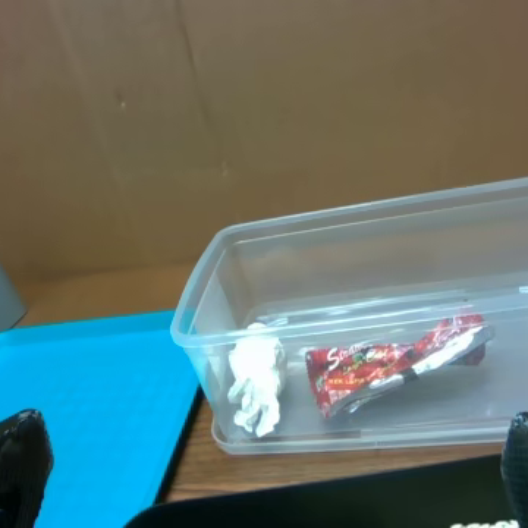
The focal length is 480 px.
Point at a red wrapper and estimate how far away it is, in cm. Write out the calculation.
Position in the image: (355, 373)
Edge pixels: (312, 385), (484, 331)
Size in the image = √((484 - 312)² + (385 - 331)²) = 180 px
True size ≈ 10.9 cm
Depth = focal length × true size / size in the image = 480 × 10.9 / 180 = 29.1 cm
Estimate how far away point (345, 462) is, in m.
0.310
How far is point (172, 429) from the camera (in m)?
0.368
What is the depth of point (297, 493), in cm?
24.9
